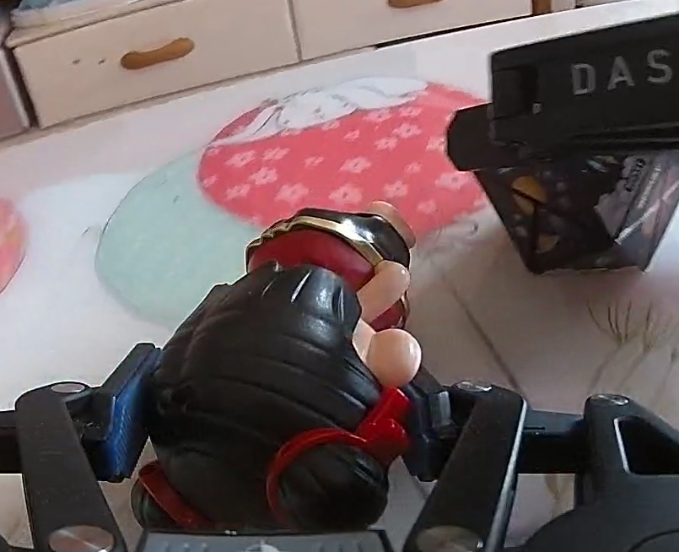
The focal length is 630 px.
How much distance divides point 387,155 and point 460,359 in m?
0.129

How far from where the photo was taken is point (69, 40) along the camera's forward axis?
1.044 meters

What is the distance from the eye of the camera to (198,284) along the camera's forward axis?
0.785ft

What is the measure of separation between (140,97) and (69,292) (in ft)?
3.321

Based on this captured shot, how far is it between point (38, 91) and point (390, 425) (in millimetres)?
1195

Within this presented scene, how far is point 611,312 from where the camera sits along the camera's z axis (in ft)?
0.657

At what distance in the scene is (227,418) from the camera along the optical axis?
11.1cm

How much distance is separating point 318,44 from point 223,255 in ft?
3.429

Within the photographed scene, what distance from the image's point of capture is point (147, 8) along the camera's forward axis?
1057 mm

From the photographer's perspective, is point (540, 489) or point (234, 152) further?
point (234, 152)

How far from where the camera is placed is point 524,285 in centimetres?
21.6

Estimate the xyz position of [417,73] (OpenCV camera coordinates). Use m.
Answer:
(0.048, -0.121, 0.367)

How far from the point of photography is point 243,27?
1131 mm

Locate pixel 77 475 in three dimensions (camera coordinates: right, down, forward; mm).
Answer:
(-33, 26, 74)

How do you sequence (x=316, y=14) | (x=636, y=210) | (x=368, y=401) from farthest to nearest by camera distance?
(x=316, y=14)
(x=636, y=210)
(x=368, y=401)

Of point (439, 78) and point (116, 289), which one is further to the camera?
point (439, 78)

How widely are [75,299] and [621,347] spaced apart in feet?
0.670

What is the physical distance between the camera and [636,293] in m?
0.204

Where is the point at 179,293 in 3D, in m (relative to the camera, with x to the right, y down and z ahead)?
(-0.061, 0.007, 0.236)

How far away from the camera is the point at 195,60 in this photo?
114.3 cm

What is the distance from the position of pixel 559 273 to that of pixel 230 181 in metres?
0.158

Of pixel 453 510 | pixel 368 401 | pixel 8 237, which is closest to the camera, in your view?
pixel 453 510
